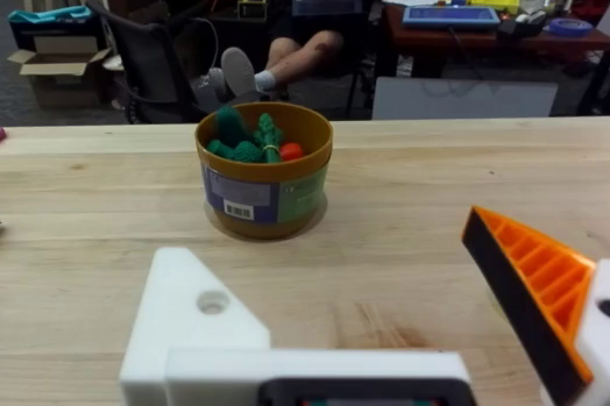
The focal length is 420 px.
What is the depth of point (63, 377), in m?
0.321
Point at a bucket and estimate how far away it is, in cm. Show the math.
Position in the image: (263, 196)
Endpoints: (201, 170), (326, 170)
Apparent size = 326 - 201 = 125 px
Real size ≈ 12.1 cm
Depth = focal length * real size / apparent size = 420 * 12.1 / 125 = 40.7 cm
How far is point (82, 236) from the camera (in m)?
0.453
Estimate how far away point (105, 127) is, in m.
0.663
